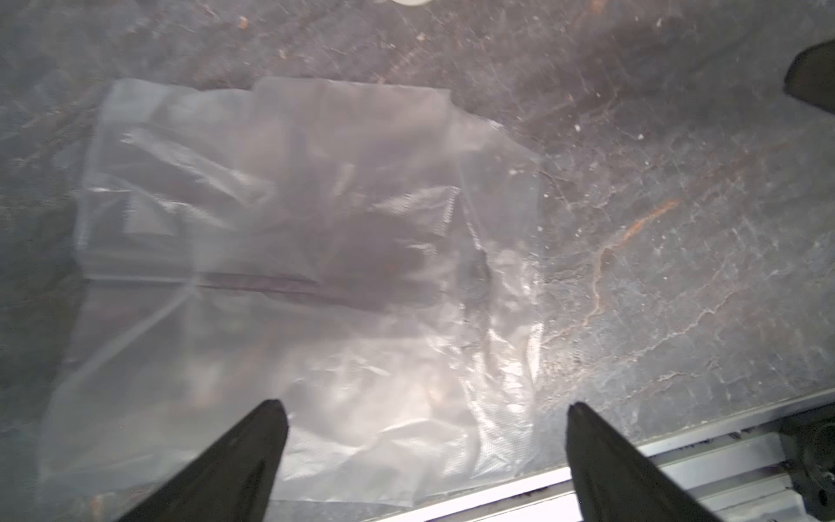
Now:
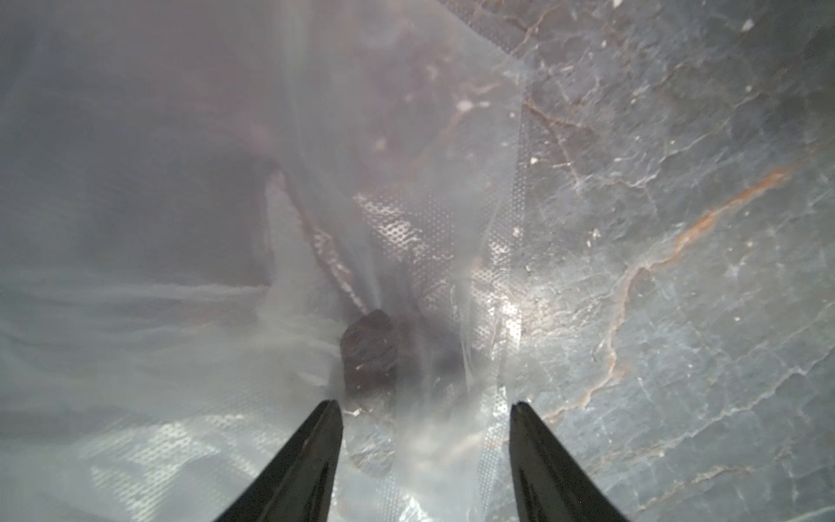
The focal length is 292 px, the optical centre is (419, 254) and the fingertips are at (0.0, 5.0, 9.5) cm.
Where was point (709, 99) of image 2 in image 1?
[628, 168]
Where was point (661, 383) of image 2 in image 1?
[627, 314]
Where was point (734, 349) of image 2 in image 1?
[667, 296]
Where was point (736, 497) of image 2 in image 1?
[688, 394]
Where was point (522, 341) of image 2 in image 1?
[546, 285]
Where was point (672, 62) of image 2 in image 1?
[607, 152]
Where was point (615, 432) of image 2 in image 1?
[605, 343]
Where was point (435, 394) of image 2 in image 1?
[502, 311]
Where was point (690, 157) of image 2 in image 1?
[623, 194]
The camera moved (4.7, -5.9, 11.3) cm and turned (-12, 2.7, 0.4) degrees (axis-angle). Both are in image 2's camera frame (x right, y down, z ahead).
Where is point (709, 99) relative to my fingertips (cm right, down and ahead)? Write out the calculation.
Match in image 1: (628, 168)
Lens distortion: small
Corrected for the turn = (628, 168) rotated by (12, -2.7, -0.4) degrees = (624, 99)
Parallax in x = 624 - 709 = -85 px
Pixels from centre = 624 - 419 = 205 px
Depth = (focal length · move right - pixels from centre · move ahead) / parallax = (292 · 4.7 - 205 · 11.3) / (-85) = (1372.4 - 2316.5) / (-85) = -944.1 / (-85) = 11.1 cm
Right of the camera ≈ 11.1 cm
Down from the camera ≈ -5.5 cm
From the fingertips = (right, down, depth) - fingertips = (11.1, -5.5, 11.1) - (0.0, 5.0, 9.5) = (11.1, -10.5, 1.6) cm
Would closing now pinch that exact spot? no
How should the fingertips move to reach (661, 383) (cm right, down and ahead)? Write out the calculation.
Match in image 1: (627, 314)
Lens distortion: small
Corrected for the turn = (627, 314) rotated by (12, -2.7, -0.4) degrees = (603, 250)
Parallax in y = 250 - 383 = -133 px
Pixels from centre = 250 - 254 = -4 px
Depth = (focal length · move down - pixels from centre · move ahead) / parallax = (292 · (-5.9) - (-4) · 11.3) / (-133) = (-1722.8 - (-45.2)) / (-133) = -1677.6 / (-133) = 12.6 cm
Right of the camera ≈ 10.5 cm
Down from the camera ≈ 5.3 cm
From the fingertips = (right, down, depth) - fingertips = (10.5, 5.3, 12.6) - (0.0, 5.0, 9.5) = (10.5, 0.3, 3.1) cm
Would closing now pinch that exact spot? no
